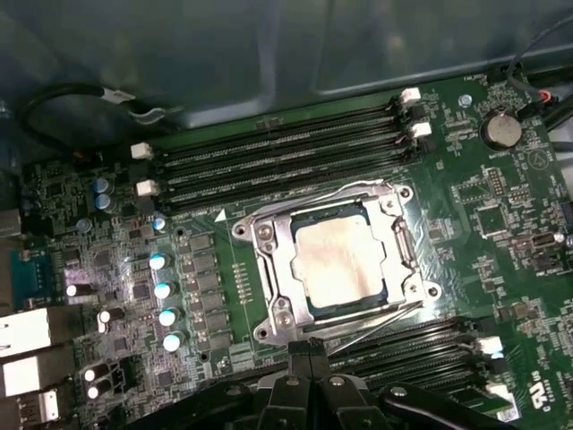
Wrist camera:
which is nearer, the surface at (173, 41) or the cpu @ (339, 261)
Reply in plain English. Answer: The surface at (173, 41), by the look of it.
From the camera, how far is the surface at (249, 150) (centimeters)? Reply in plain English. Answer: 19.8 centimetres, roughly.
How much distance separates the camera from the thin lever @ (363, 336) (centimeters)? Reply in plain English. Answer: Approximately 18.5 centimetres.
